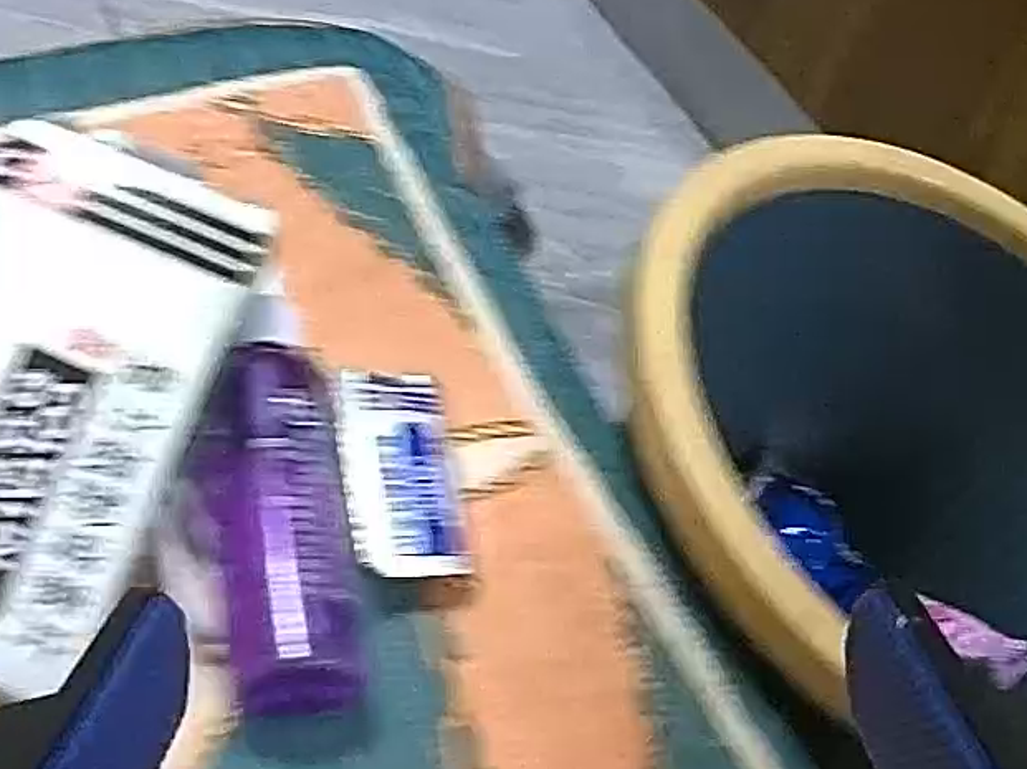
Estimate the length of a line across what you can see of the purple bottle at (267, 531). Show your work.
Physical size ≈ 3.5 cm
Endpoints: (197, 543), (348, 519)
Apparent size = sqrt((348 - 197)^2 + (543 - 519)^2) = 153 px
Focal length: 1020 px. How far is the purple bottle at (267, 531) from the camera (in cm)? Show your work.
Distance from the camera = focal length * physical size / apparent size = 1020 * 3.5 / 153 = 23.3 cm
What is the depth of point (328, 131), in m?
0.34
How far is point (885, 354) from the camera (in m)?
0.43
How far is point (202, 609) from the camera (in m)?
0.22
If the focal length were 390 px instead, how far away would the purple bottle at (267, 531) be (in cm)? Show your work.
Distance from the camera = focal length * physical size / apparent size = 390 * 3.5 / 153 = 8.9 cm
